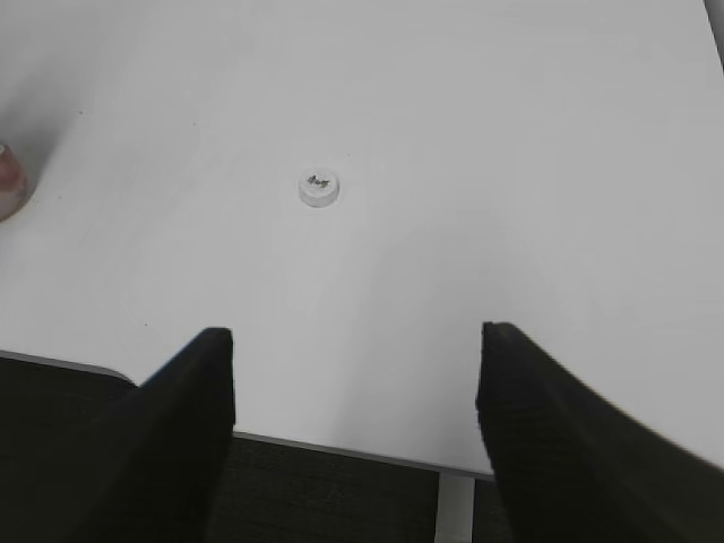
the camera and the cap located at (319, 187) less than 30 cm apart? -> No
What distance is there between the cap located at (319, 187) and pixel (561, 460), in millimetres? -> 363 mm
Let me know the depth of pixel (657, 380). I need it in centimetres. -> 36.4 cm
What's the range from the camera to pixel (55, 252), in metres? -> 0.398 m
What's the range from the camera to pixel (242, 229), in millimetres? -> 413 mm
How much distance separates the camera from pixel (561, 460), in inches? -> 3.1 in
